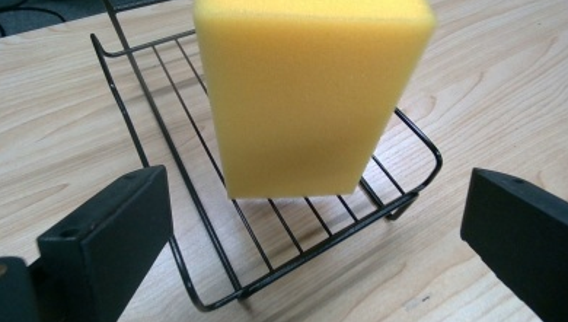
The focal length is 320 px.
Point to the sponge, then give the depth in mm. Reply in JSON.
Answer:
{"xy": [306, 88], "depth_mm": 106}

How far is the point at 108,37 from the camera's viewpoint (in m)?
0.288

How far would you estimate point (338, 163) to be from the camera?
0.478ft

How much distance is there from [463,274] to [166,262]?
180 mm

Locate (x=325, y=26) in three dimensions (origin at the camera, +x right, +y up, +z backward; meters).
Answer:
(0.012, 0.037, -0.088)

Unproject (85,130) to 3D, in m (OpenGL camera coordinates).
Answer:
(-0.147, 0.023, -0.233)

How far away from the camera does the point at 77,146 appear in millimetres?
225

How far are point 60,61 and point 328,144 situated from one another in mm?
261

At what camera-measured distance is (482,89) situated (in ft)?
0.913

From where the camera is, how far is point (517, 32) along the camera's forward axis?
0.326 meters

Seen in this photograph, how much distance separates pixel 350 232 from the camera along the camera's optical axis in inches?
6.08

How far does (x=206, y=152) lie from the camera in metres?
0.229

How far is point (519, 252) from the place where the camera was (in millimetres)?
74

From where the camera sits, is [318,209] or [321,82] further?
[318,209]

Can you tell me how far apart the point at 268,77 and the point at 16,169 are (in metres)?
0.211

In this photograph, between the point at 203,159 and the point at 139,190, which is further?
the point at 203,159

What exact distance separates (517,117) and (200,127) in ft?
0.857
